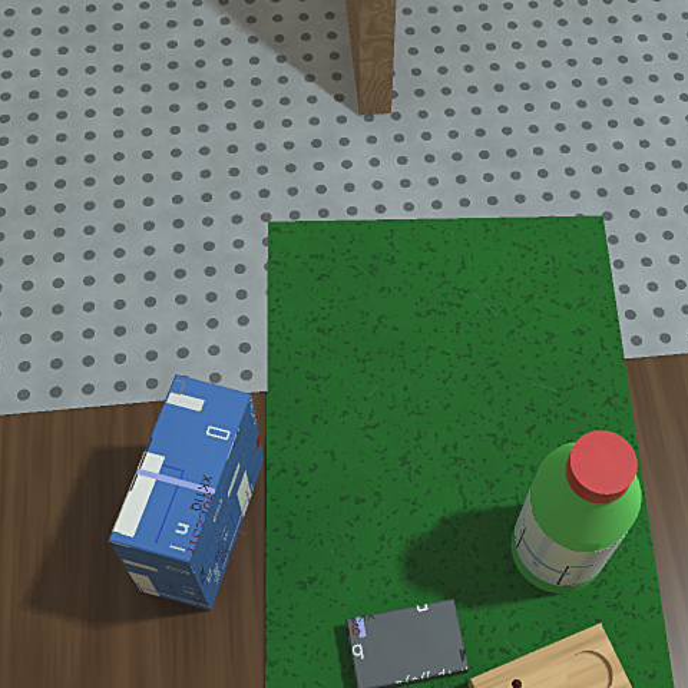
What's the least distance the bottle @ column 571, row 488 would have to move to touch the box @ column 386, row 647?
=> About 4.0 cm.
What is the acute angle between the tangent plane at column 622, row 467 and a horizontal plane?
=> About 0°.
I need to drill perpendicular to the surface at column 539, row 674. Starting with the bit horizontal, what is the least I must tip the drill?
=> About 90°.
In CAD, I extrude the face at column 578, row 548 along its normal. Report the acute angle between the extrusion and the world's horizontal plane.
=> About 1°.
